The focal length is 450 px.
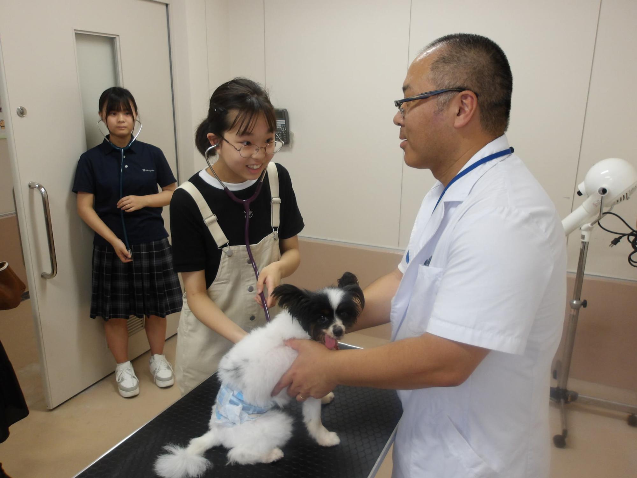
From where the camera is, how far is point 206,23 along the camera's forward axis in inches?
120

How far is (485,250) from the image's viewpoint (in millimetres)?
821

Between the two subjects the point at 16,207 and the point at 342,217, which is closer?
the point at 16,207

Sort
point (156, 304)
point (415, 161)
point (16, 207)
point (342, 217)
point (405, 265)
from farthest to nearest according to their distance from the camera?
point (342, 217)
point (156, 304)
point (16, 207)
point (405, 265)
point (415, 161)

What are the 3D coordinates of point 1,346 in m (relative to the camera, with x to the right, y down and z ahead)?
(-1.21, 0.41, 1.71)

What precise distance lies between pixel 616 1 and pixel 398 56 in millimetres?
1120

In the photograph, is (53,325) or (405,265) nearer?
(405,265)

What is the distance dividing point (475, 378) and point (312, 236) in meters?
2.42

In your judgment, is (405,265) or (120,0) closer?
(405,265)

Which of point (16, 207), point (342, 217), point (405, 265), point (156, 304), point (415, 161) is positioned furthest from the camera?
point (342, 217)

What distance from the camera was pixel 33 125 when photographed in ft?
7.22

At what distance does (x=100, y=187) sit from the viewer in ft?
7.91

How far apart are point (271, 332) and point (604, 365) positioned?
2.39 m

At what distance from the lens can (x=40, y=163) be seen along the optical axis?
2252 mm

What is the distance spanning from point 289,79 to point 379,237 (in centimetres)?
126

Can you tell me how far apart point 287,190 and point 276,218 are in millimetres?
121

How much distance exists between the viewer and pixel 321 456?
1.06 meters

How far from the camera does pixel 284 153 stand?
3.27 meters

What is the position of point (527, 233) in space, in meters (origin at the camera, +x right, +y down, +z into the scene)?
(0.39, -0.01, 0.84)

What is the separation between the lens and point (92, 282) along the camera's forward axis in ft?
8.48

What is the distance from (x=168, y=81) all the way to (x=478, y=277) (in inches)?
108

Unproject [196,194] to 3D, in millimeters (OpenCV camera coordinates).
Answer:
(-365, -133, 1341)

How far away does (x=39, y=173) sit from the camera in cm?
226
